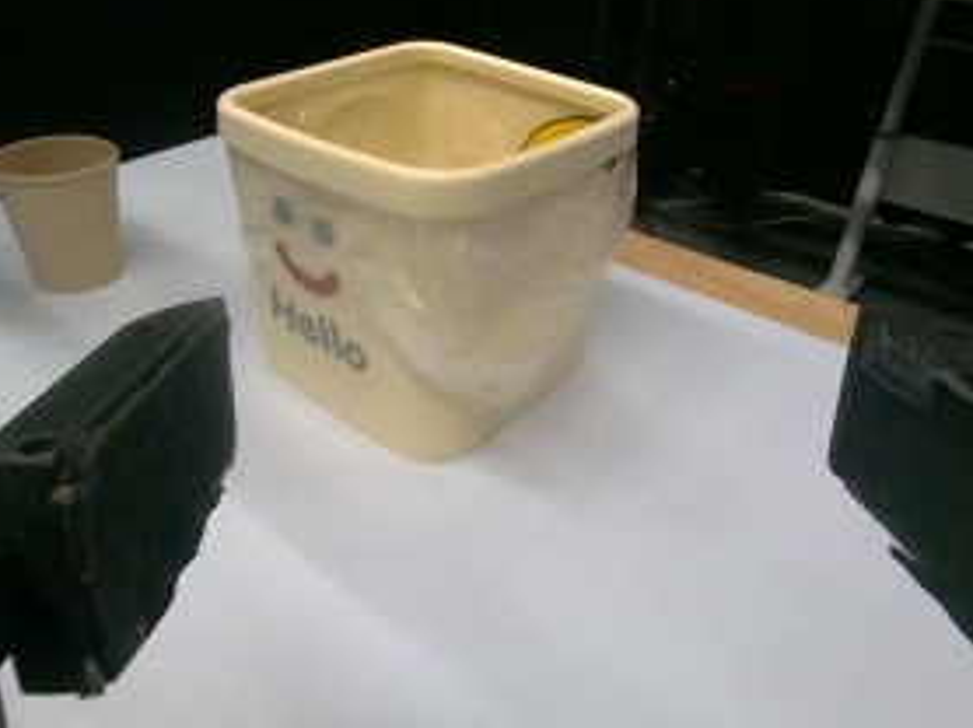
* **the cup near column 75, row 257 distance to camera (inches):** 18.5
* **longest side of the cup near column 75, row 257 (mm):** 102
